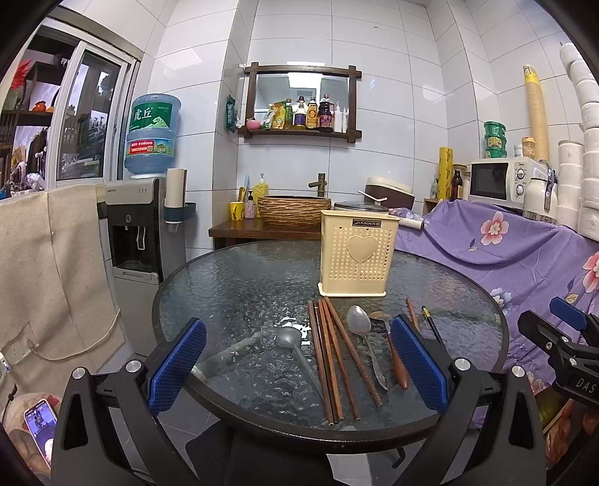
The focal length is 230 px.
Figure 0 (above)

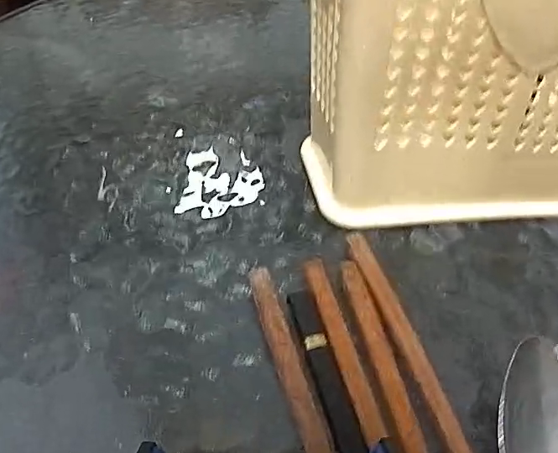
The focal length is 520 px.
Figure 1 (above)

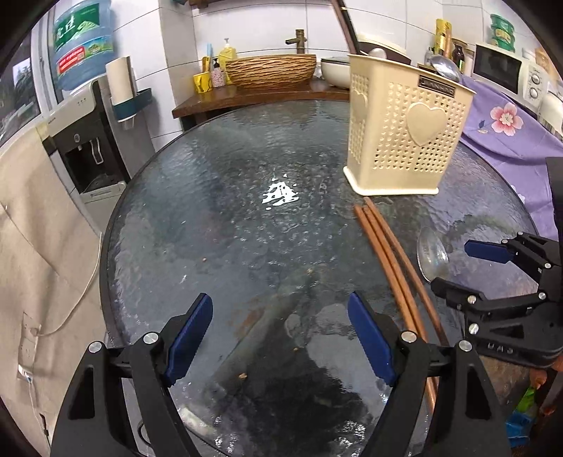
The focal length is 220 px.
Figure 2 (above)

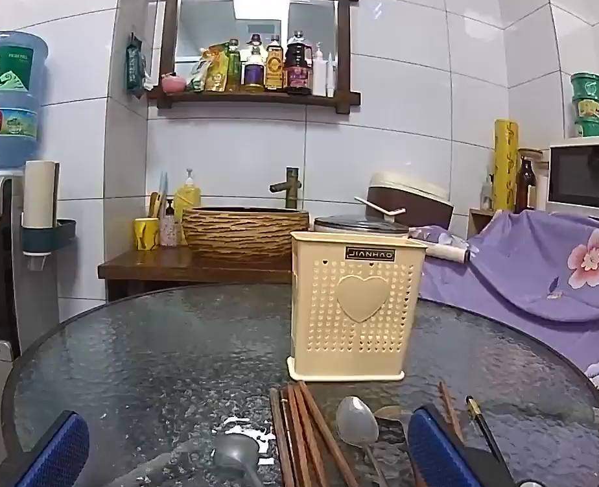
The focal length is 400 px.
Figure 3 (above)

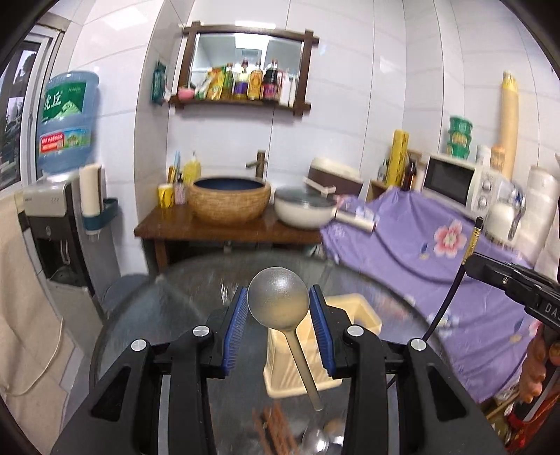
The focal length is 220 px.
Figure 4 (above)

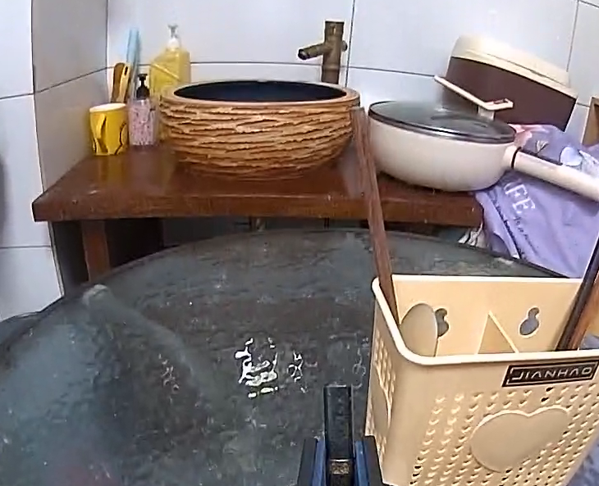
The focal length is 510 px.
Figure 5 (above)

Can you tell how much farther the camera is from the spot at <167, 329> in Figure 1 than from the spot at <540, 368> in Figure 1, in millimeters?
by 37 millimetres
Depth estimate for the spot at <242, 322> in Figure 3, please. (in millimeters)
607 millimetres or so.
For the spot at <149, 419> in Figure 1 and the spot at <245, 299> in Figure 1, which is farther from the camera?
The spot at <245, 299> in Figure 1 is further.
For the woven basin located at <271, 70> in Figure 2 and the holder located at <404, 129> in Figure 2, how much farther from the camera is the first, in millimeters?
Something like 438 millimetres.
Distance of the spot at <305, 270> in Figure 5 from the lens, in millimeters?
Roughly 592 millimetres.
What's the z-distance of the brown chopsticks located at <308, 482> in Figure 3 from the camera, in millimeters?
I'd say 243 millimetres.
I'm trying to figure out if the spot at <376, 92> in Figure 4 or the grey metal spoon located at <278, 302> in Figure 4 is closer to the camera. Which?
The closer one is the grey metal spoon located at <278, 302> in Figure 4.
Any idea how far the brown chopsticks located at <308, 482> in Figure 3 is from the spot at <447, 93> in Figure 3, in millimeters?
About 1594 millimetres, straight-line.
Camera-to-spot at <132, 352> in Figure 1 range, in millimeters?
Its depth is about 158 millimetres.
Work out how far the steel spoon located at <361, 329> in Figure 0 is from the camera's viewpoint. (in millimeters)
It's 311 millimetres away.
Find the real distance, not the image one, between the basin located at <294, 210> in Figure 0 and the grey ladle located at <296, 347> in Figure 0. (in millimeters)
They're about 821 millimetres apart.
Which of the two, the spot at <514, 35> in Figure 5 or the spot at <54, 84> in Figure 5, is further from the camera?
The spot at <514, 35> in Figure 5 is further away.
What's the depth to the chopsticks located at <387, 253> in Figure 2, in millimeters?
Maybe 175 millimetres.
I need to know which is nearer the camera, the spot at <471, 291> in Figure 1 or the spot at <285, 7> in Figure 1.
The spot at <471, 291> in Figure 1 is closest.
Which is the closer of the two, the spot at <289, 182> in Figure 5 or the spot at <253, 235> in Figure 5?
Closer: the spot at <253, 235> in Figure 5
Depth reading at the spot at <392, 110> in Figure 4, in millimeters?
It's 1125 millimetres away.
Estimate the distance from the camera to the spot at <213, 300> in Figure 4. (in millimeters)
About 474 millimetres from the camera.
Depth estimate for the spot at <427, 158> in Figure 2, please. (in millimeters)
Close to 196 millimetres.
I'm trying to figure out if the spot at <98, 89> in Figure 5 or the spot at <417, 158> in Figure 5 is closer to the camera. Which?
The spot at <417, 158> in Figure 5.
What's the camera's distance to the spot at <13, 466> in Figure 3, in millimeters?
Maybe 64 millimetres.
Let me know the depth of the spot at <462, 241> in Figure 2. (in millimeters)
Roughly 186 millimetres.
